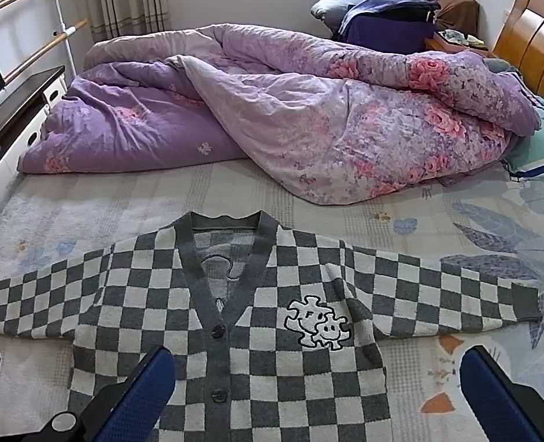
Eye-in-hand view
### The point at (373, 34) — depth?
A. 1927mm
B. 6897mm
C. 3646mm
A

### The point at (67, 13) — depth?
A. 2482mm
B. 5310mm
A

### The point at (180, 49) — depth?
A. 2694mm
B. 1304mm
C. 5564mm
B

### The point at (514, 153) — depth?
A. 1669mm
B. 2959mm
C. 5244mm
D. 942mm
D

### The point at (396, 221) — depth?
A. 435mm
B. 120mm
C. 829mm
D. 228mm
C

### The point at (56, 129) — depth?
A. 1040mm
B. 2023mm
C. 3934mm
A

